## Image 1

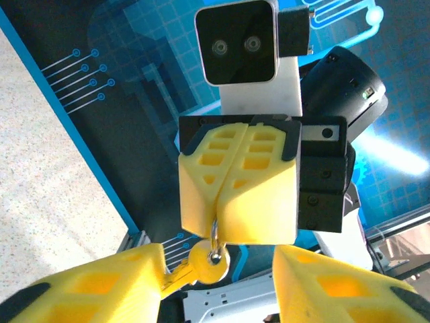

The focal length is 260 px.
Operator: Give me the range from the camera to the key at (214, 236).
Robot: 8.9 cm
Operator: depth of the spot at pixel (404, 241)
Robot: 75.4 cm
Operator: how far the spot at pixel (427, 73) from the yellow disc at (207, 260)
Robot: 81.3 cm
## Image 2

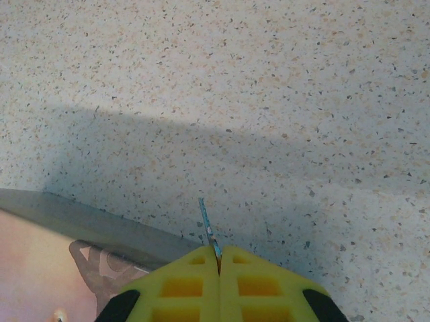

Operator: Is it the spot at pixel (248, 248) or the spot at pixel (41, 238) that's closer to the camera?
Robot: the spot at pixel (41, 238)
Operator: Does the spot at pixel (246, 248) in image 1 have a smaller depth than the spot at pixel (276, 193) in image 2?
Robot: no
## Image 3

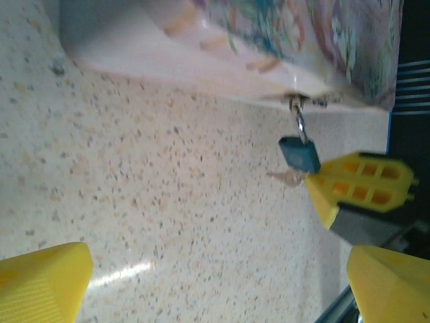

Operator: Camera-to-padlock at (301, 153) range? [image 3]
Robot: 17.1 cm
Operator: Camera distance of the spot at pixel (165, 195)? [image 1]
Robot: 71.4 cm
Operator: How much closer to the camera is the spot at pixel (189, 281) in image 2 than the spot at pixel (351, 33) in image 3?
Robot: 7.3 cm
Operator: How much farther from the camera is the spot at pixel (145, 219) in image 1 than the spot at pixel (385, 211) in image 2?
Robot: 57.9 cm
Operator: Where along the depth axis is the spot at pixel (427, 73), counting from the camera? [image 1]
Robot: 64.8 cm
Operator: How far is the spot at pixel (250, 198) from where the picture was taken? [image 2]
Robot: 17.8 cm
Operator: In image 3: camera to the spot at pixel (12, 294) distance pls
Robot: 6.0 cm
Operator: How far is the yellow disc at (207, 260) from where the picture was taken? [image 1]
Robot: 9.2 cm
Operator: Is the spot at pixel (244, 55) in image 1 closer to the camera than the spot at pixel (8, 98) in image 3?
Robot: no
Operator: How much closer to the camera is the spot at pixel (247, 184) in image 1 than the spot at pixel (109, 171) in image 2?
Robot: 12.4 cm
